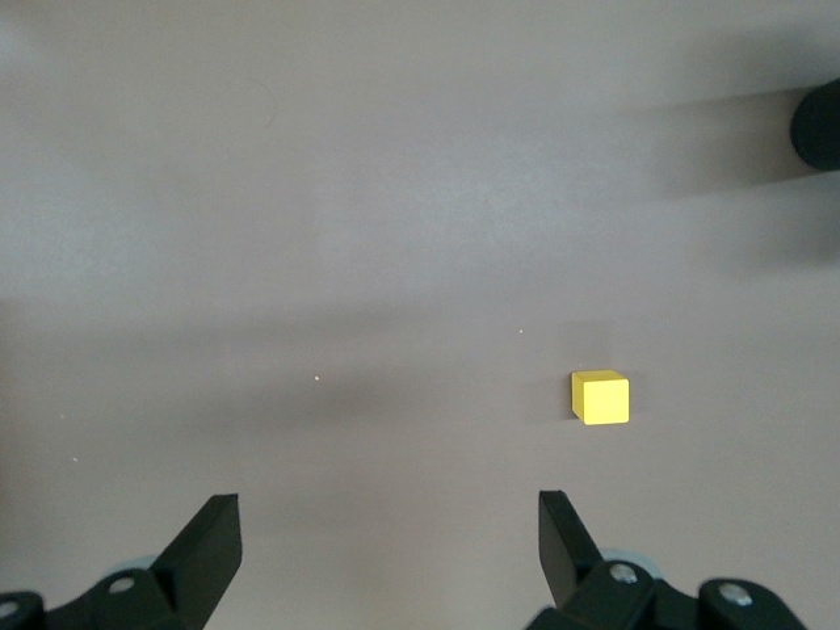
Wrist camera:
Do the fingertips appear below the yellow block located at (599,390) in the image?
Yes
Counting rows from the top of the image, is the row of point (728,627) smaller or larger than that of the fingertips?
Larger
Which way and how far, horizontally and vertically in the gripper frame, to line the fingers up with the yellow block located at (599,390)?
Right 20.8 centimeters; down 6.6 centimeters
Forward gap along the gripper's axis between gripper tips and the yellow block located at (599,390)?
38.6 centimeters
